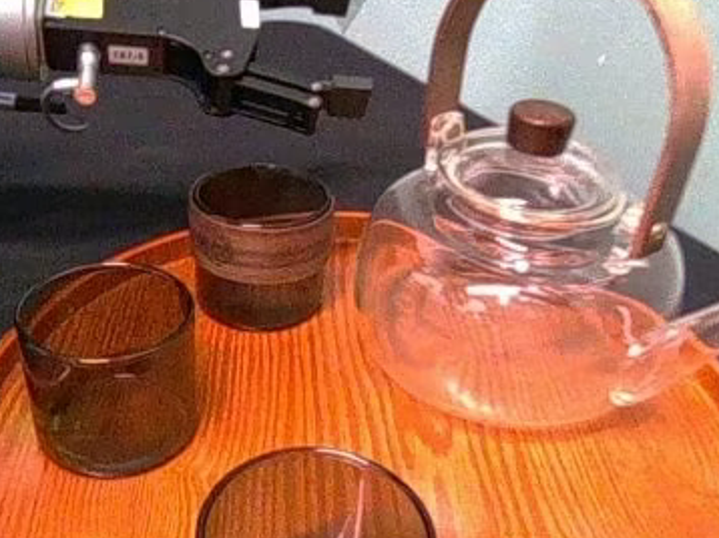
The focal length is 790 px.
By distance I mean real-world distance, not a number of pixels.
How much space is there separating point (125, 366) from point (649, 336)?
19.9 centimetres

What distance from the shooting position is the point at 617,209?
324mm

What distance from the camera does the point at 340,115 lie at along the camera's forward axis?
38.3 centimetres

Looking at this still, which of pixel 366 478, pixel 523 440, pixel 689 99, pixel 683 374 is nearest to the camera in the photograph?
pixel 366 478

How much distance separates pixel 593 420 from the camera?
350 millimetres

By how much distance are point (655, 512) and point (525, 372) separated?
73mm

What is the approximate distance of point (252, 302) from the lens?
378 mm

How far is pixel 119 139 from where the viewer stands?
0.59 m

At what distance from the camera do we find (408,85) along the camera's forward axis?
0.74m

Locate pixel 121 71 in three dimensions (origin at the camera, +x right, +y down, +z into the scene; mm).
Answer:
(-112, -93, 374)

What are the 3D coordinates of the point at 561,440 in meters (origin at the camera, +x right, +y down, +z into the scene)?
(0.086, 0.073, 0.337)

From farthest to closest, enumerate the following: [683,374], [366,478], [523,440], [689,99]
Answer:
[523,440], [683,374], [689,99], [366,478]

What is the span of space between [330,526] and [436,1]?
0.58m

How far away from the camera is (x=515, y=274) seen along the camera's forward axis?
12.39 inches

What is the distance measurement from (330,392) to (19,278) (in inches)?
7.49

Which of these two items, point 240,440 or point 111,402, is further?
point 240,440

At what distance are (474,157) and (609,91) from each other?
0.882 feet

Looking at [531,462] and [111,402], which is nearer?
[111,402]

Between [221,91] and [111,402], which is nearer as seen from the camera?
[111,402]

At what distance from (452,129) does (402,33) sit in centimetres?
43.7

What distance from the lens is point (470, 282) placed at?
0.32 meters

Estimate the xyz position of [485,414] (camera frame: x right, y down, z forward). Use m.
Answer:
(0.052, 0.061, 0.329)

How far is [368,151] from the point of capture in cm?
60.1
